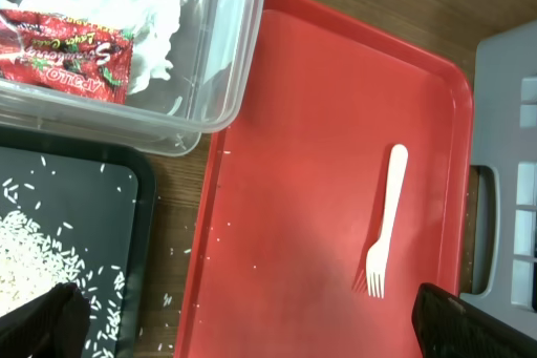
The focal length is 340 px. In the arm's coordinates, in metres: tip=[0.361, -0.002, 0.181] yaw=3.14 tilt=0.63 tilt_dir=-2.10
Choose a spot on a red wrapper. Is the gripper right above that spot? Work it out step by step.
Red wrapper: at (48, 51)
Spot straight below the gripper: (167, 239)
Error right in the picture: about -0.083 m
Error up in the picture: about 0.125 m
Picture right, in the arm's axes = (cos(yaw), sin(yaw)) = (cos(3.14), sin(3.14)) = (-1.000, 0.002)
Picture up, in the arm's axes = (-sin(yaw), cos(yaw)) = (-0.002, -1.000)
Move = error right * picture right + error up * picture up = -0.083 * (-1.000, 0.002) + 0.125 * (-0.002, -1.000) = (0.083, -0.125) m
Goal = tip + move = (0.361, -0.002) + (0.083, -0.125) = (0.444, -0.127) m
Length of the move = sqrt(0.083^2 + (-0.125)^2) = 0.150 m
Lined up (within 0.02 m)? 0.150 >= 0.02, so no
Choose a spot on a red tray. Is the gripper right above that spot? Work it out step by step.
Red tray: at (351, 93)
Spot straight below the gripper: (167, 239)
Error right in the picture: about 0.180 m
Error up in the picture: about 0.142 m
Picture right, in the arm's axes = (cos(yaw), sin(yaw)) = (cos(3.14), sin(3.14)) = (-1.000, 0.002)
Picture up, in the arm's axes = (-sin(yaw), cos(yaw)) = (-0.002, -1.000)
Move = error right * picture right + error up * picture up = 0.180 * (-1.000, 0.002) + 0.142 * (-0.002, -1.000) = (-0.180, -0.142) m
Goal = tip + move = (0.361, -0.002) + (-0.180, -0.142) = (0.181, -0.144) m
Length of the move = sqrt((-0.180)^2 + (-0.142)^2) = 0.229 m
Lined up (within 0.02 m)? 0.229 >= 0.02, so no
